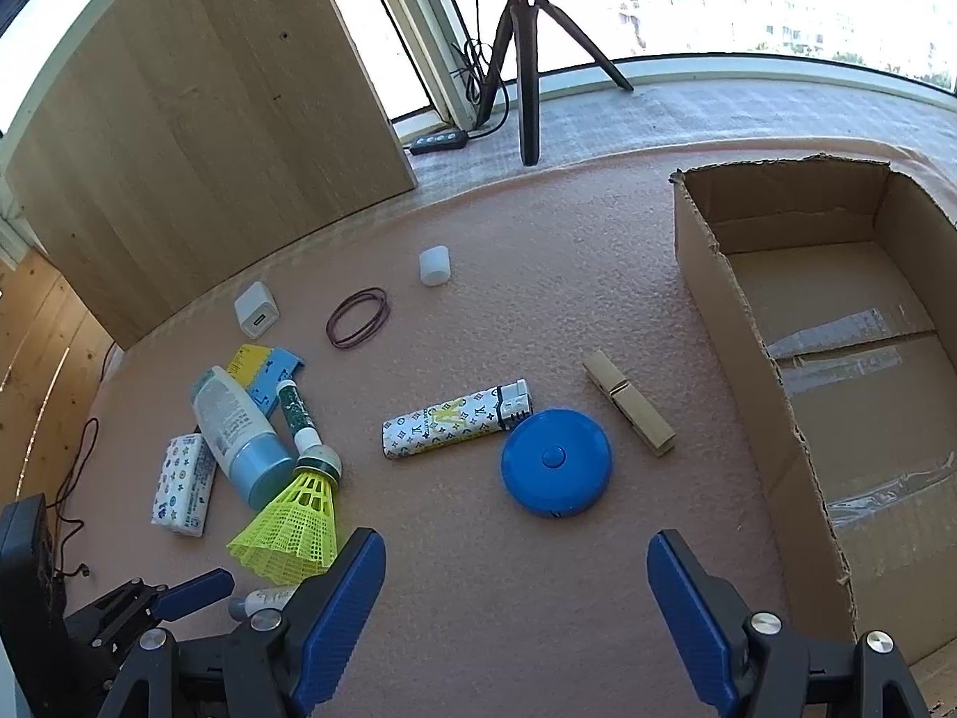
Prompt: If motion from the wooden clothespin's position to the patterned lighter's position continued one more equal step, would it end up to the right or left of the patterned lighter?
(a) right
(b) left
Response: b

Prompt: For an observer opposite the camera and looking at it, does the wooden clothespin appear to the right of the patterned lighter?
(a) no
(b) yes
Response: a

